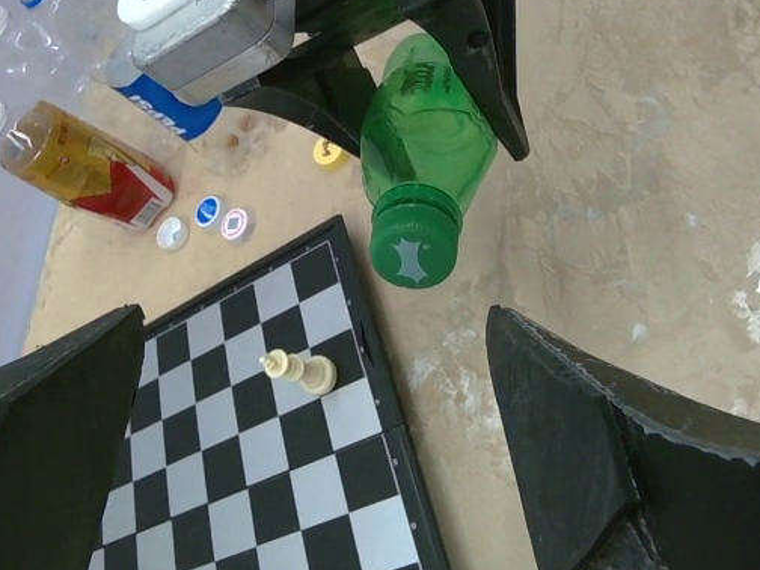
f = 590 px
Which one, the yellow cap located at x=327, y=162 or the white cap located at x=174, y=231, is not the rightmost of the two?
the white cap

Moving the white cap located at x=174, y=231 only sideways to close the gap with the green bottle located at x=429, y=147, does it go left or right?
right

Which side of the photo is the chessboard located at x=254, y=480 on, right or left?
left

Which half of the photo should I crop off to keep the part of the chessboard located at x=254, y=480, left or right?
right

